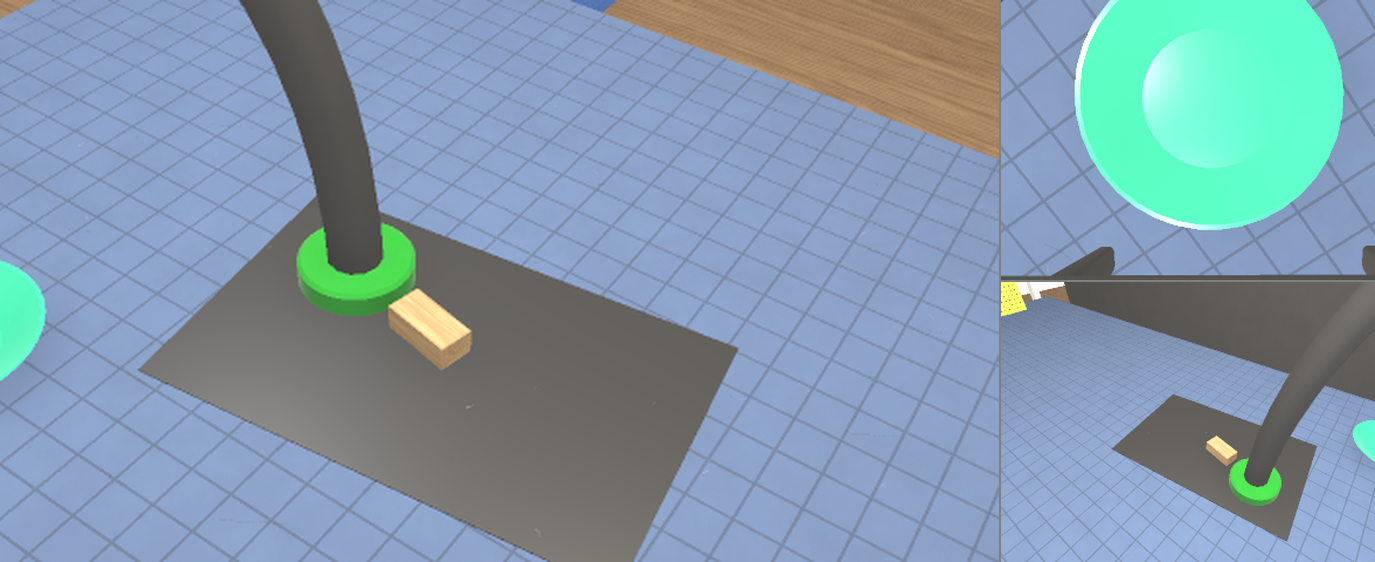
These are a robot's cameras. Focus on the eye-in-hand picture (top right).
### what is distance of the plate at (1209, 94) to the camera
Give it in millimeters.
about 227 mm

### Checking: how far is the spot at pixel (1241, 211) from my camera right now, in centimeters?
about 21.7 cm

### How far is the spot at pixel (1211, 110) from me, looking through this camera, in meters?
about 0.228 m

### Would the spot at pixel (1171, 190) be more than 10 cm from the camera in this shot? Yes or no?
yes

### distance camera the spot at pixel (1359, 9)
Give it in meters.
about 0.209 m

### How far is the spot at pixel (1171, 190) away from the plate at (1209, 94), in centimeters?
about 6.4 cm

